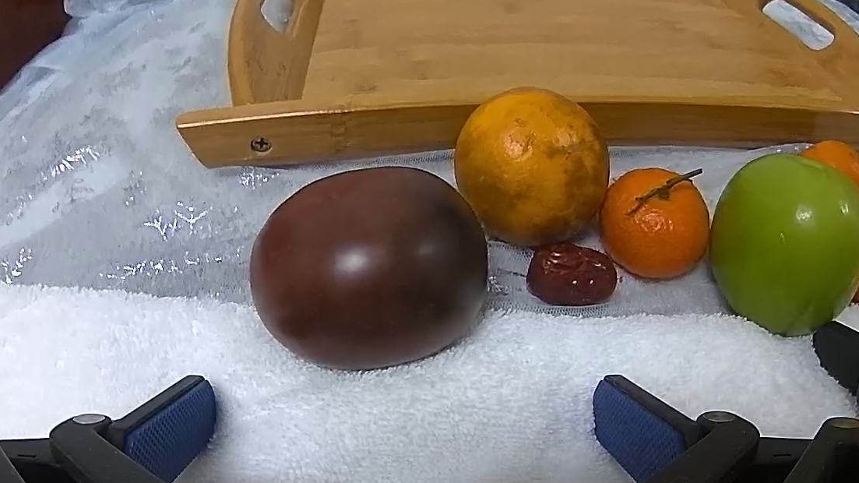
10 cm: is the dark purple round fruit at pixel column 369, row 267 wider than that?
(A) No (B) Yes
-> A
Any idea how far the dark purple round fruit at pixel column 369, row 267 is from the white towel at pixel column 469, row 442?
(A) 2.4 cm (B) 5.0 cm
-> B
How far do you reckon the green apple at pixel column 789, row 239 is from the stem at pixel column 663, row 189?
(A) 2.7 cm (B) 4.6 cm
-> B
